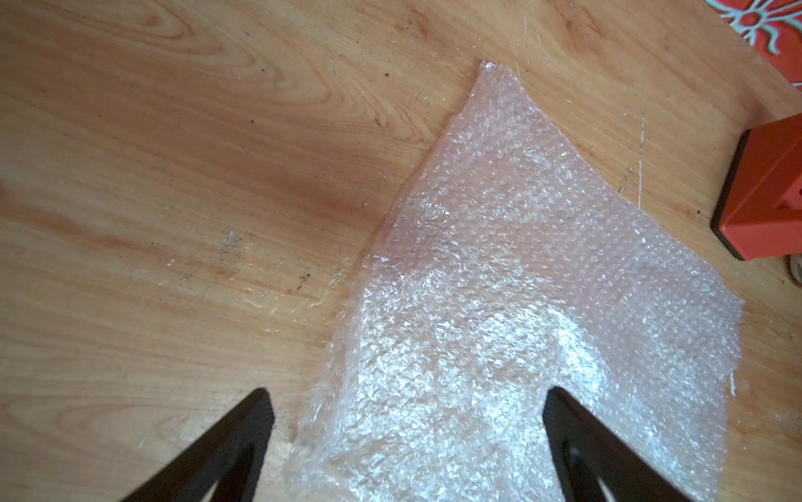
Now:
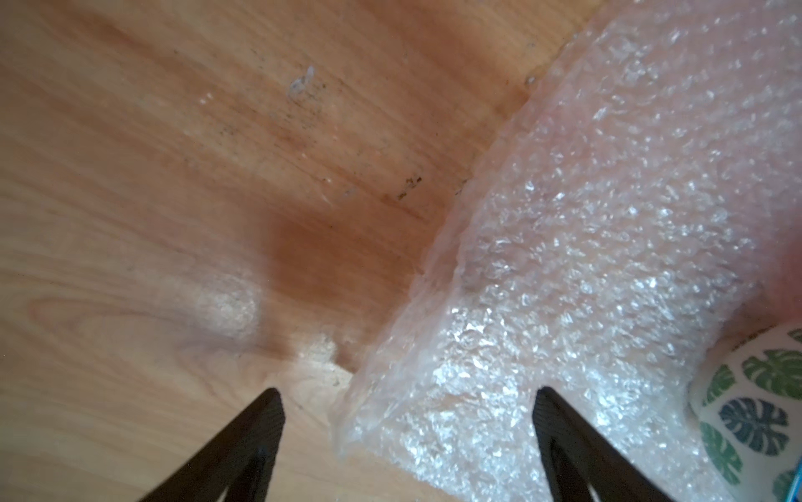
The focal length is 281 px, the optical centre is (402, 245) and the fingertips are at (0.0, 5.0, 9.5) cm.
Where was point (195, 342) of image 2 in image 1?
[170, 417]
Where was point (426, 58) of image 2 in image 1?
[298, 209]
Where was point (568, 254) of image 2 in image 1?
[431, 320]
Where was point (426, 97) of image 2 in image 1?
[303, 229]
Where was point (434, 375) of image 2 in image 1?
[361, 429]
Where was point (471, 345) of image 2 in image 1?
[381, 399]
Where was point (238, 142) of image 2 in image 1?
[191, 282]
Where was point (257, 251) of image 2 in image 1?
[208, 344]
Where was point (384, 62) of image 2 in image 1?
[274, 218]
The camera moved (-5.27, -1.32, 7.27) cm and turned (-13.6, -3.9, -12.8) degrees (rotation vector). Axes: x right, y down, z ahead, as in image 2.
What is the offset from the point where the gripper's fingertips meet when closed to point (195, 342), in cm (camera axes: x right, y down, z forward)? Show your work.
In image 1: (170, 417)
Lens distortion: small, but non-square pixels can throw off triangulation
Depth ≈ 10.5 cm
Right of the camera ≈ -7.8 cm
Down from the camera ≈ 3.4 cm
From the fingertips = (right, down, depth) − fingertips = (-7.8, 3.4, 10.5) − (0.0, 5.0, 9.5) = (-7.8, -1.6, 1.0) cm
Would closing now pinch that exact spot? no
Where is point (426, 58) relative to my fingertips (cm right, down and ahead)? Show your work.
In image 1: (298, 209)
Lens distortion: small
With the camera's turn undone = (298, 209) rotated by (13.6, 3.9, 12.8) degrees = (331, 118)
Shift in x = 331 − 426 = -95 px
Pixels from centre = 331 − 402 = -71 px
Depth = (focal length × move right − pixels from centre × move ahead) / shift = (281 × (-5.27) − (-71) × 7.27) / (-95) = (-1480.87 − (-516.17)) / (-95) = -964.7 / (-95) = 10.2 cm
Right of the camera ≈ 0.8 cm
Down from the camera ≈ -6.4 cm
From the fingertips = (right, down, depth) − fingertips = (0.8, -6.4, 10.2) − (0.0, 5.0, 9.5) = (0.8, -11.4, 0.7) cm
Would closing now pinch that exact spot? no
